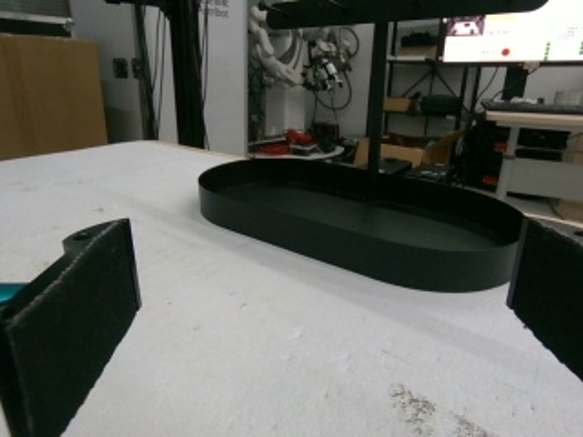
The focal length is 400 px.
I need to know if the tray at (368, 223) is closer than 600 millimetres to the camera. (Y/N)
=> Y
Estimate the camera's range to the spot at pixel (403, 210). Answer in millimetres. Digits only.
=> 391
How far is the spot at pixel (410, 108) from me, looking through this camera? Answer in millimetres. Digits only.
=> 2984
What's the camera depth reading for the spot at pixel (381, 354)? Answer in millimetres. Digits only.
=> 198
